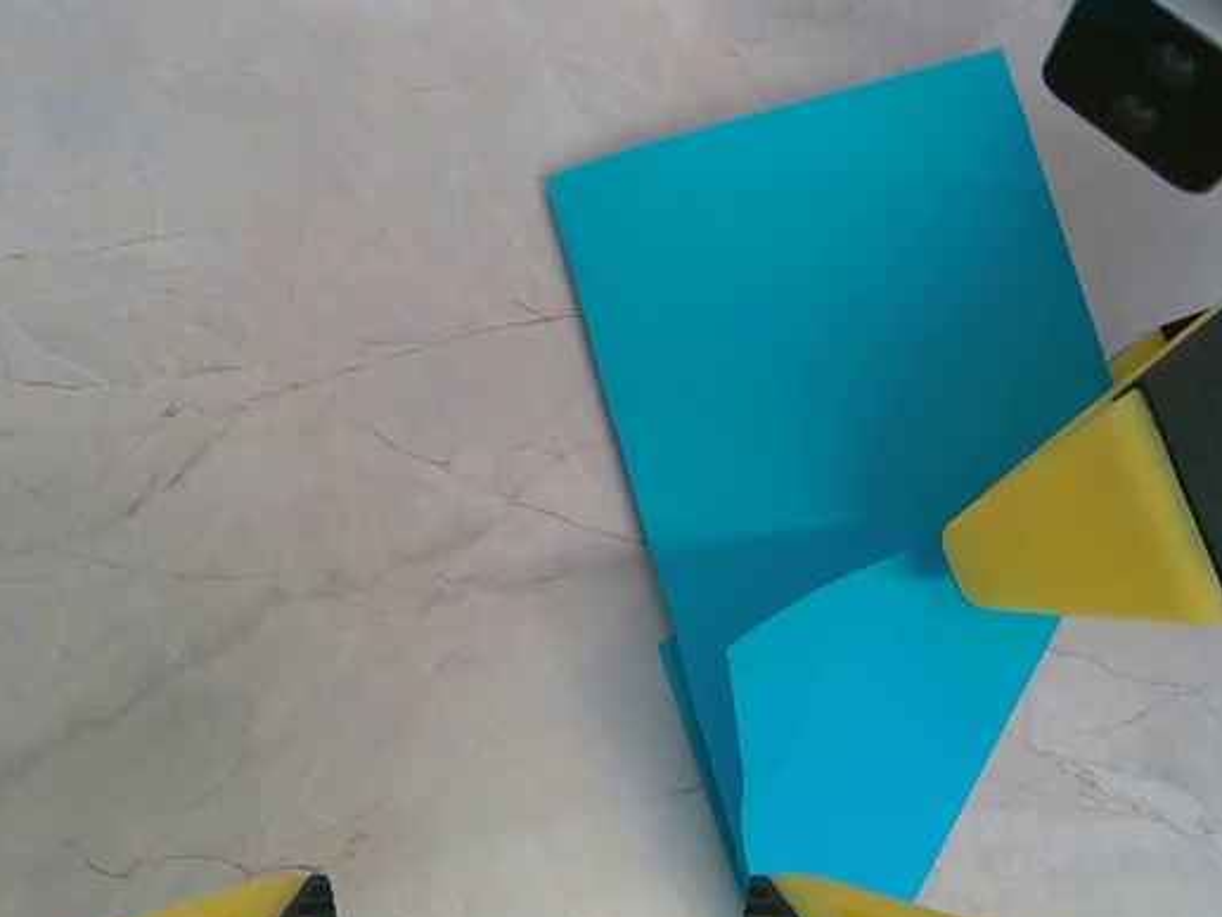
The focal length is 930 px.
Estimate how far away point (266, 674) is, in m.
0.16
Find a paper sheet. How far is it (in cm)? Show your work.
Location: (837, 309)
Opposite edges: (785, 109), (958, 811)
Apparent size = sqrt((958 - 785)**2 + (811 - 109)**2) = 723 px
Real size ~ 16.0 cm
Distance from the camera = focal length * real size / apparent size = 930 * 16.0 / 723 = 20.6 cm
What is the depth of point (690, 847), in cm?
18.1
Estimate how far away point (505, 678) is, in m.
0.17
